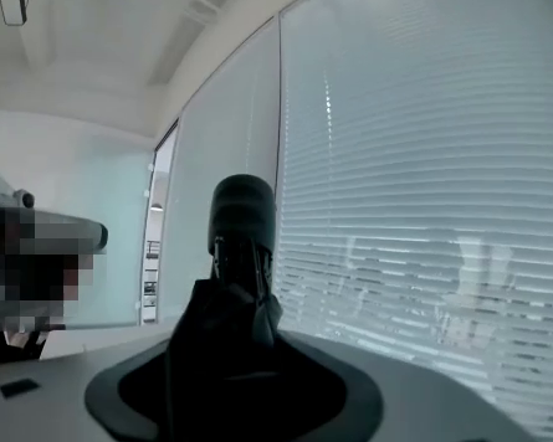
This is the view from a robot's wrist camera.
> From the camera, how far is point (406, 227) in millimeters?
Roughly 380 mm.
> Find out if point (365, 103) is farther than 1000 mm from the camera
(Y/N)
N.
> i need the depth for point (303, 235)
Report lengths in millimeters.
Roughly 551 mm.
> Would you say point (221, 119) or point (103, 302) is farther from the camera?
Point (103, 302).
